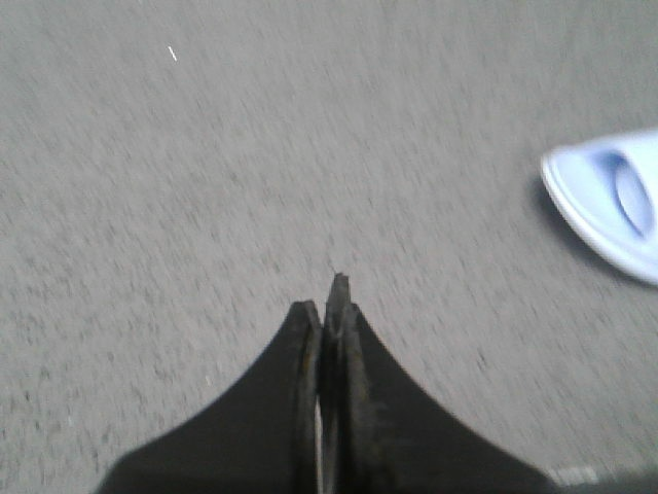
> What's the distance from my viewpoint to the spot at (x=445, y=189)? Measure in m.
Roughly 0.357 meters.
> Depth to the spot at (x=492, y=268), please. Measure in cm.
Roughly 31.6 centimeters.
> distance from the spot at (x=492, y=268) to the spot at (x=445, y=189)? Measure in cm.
Roughly 6.9 centimeters.
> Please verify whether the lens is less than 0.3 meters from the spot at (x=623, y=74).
No.
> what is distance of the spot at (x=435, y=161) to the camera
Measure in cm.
Roughly 37.6 centimeters.
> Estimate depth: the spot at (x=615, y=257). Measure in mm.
Roughly 305 millimeters.
